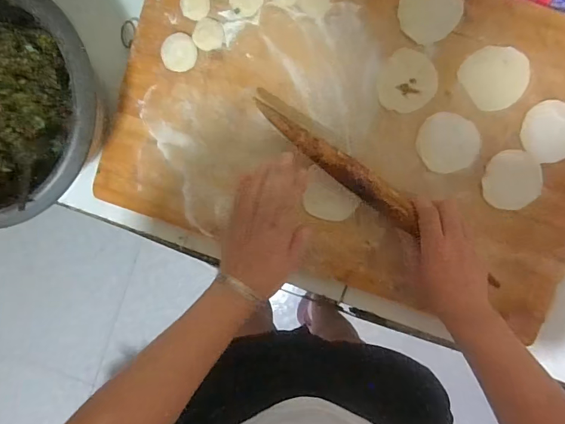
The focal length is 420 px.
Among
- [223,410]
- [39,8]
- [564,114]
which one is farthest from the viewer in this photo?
[223,410]

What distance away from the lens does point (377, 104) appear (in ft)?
1.592

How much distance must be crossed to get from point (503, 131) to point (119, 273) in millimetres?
1147

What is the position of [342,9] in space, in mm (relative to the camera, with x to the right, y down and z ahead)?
(67, -228, 466)

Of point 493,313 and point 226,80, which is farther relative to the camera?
point 226,80

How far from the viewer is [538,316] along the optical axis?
20.11 inches

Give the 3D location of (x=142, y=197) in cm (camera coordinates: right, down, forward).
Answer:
(-17.1, -1.8, 50.4)

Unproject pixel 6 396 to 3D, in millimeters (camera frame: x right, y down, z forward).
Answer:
(-950, 634, 1425)

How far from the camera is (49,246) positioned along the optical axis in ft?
4.119

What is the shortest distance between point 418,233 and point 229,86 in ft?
0.889

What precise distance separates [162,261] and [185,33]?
3.023ft

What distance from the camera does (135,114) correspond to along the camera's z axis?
1.608 ft

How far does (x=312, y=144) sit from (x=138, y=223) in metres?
0.253

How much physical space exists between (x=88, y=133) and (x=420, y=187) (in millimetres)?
373

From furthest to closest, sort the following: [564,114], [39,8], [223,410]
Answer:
1. [223,410]
2. [564,114]
3. [39,8]

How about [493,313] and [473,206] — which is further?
[473,206]

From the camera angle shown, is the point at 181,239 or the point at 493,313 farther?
the point at 181,239

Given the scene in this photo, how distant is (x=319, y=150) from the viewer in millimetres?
453

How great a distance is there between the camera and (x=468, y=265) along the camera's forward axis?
439 mm

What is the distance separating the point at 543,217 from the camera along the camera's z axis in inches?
19.46

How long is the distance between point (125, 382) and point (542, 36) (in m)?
0.556

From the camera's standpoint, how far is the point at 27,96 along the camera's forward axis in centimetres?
46.5

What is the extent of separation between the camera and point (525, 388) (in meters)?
0.395
